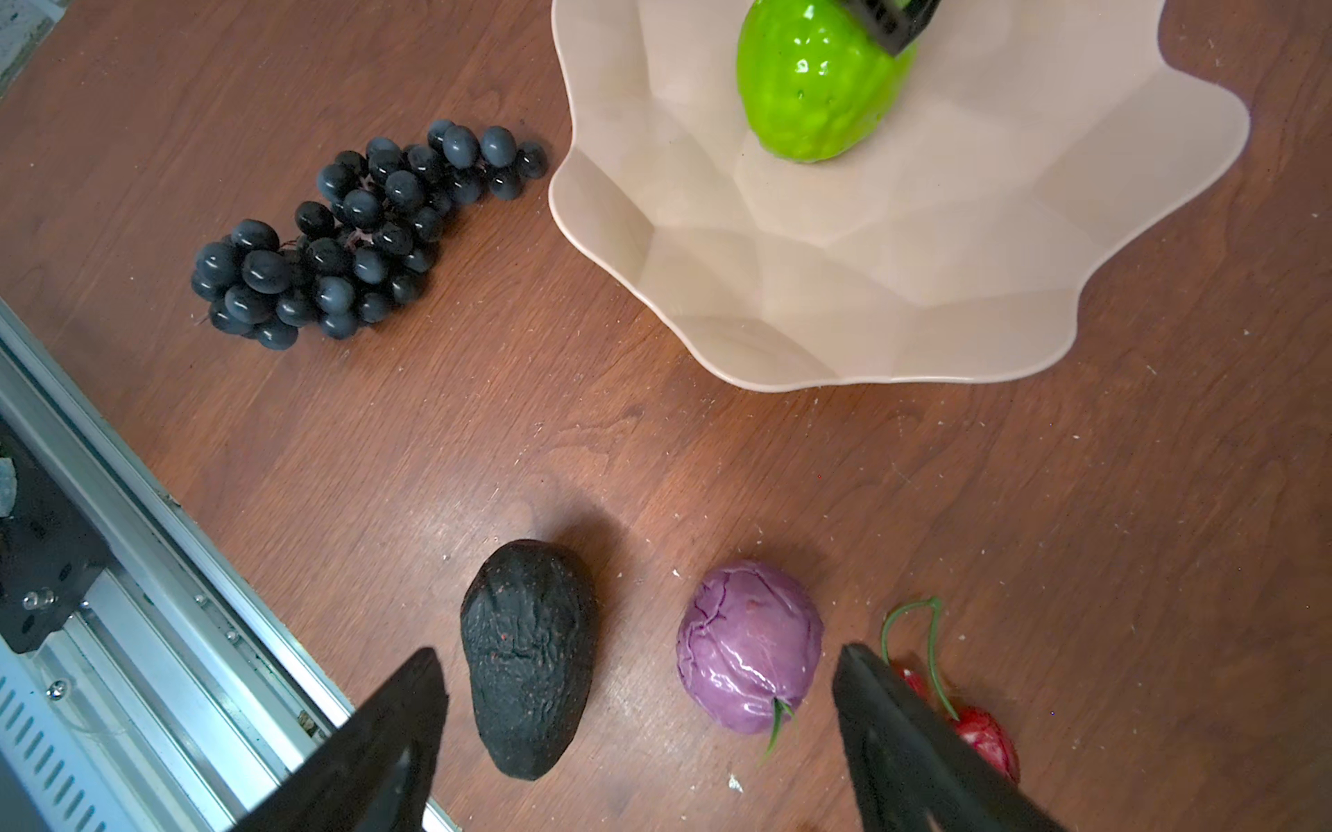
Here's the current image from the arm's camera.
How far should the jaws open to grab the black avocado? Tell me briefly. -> I'd put it at 5.1 cm.
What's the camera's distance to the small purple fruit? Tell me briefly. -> I'd say 17.2 cm.
